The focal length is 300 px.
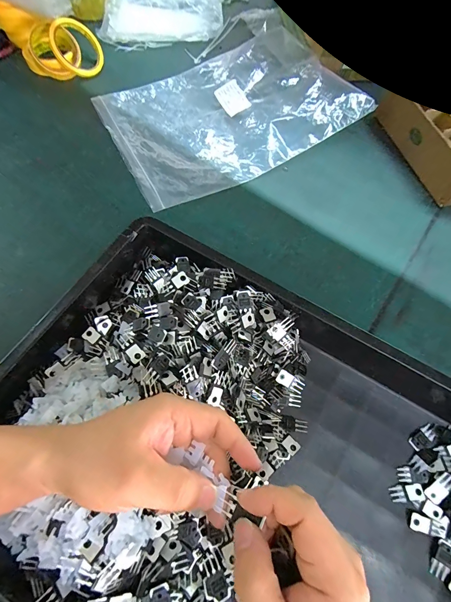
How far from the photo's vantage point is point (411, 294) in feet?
1.405

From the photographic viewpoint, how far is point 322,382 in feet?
1.214

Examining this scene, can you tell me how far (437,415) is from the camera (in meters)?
0.359

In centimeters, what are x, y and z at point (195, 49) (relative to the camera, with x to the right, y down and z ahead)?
(-6.7, -55.9, 65.8)

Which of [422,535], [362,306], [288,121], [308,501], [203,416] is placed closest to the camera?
[308,501]

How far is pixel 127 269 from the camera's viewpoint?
0.386 m

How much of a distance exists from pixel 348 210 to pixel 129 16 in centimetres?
68.8

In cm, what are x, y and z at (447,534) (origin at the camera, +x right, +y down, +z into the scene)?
(23.1, 24.2, 30.9)

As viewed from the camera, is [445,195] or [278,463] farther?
[445,195]

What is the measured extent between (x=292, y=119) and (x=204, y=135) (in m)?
0.160

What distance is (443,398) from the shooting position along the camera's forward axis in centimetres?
36.6

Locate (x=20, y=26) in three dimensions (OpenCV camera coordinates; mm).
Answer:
(-425, -567, 613)

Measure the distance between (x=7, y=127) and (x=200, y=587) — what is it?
72.8cm

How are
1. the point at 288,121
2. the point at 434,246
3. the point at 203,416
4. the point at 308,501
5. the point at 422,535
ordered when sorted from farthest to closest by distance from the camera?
the point at 288,121 → the point at 434,246 → the point at 422,535 → the point at 203,416 → the point at 308,501

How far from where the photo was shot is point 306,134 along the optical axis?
52.6 centimetres

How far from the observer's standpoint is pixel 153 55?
66.0 centimetres

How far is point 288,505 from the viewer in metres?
0.177

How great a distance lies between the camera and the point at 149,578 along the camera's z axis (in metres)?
0.251

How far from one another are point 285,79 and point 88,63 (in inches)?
16.52

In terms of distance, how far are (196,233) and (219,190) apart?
9.9 cm

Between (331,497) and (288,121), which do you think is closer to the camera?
(331,497)

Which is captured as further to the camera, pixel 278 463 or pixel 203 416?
pixel 278 463

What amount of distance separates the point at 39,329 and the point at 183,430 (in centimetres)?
21.0
